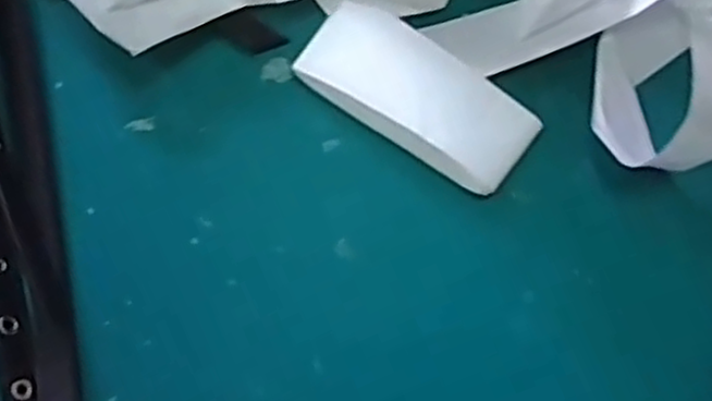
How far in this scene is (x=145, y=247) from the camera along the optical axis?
380mm

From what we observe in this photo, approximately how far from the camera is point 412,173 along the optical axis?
400mm

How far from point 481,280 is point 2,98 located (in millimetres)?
258

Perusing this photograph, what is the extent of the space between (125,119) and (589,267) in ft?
0.805

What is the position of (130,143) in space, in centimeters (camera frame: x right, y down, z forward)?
(-11.5, -2.9, 39.1)

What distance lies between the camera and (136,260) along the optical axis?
14.86 inches

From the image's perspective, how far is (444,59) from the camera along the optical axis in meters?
0.393

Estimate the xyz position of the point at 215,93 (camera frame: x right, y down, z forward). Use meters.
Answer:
(-0.072, -0.055, 0.399)

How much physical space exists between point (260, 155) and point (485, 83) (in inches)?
4.61

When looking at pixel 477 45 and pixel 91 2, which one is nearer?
pixel 91 2

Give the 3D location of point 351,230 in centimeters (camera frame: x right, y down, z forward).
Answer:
(-0.3, 1.5, 39.2)

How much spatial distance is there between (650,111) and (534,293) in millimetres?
112

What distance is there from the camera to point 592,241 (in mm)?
401

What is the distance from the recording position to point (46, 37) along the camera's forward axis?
40.0 cm

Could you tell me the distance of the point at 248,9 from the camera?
0.409 meters

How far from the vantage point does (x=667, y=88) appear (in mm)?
407

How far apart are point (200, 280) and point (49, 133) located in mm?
107

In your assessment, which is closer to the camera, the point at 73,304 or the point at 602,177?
the point at 73,304

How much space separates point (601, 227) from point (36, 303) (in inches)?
11.07

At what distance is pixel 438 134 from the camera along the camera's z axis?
1.261ft

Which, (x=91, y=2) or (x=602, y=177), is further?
(x=602, y=177)
